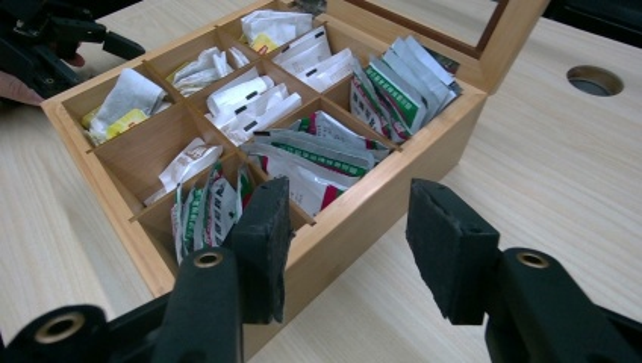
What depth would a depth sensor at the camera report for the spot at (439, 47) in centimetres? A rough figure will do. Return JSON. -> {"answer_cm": 23}
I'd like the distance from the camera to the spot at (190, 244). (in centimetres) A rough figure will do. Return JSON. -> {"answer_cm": 16}
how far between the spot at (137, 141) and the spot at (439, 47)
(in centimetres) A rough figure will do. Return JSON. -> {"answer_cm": 22}
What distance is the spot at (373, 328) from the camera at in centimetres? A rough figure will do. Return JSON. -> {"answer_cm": 21}
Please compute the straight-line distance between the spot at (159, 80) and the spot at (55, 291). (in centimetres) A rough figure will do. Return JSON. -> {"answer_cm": 17}
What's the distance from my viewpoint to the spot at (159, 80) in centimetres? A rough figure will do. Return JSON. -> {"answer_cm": 25}
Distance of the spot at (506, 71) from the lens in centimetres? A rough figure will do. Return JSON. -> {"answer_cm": 22}
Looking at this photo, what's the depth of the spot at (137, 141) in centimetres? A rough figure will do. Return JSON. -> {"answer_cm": 23}
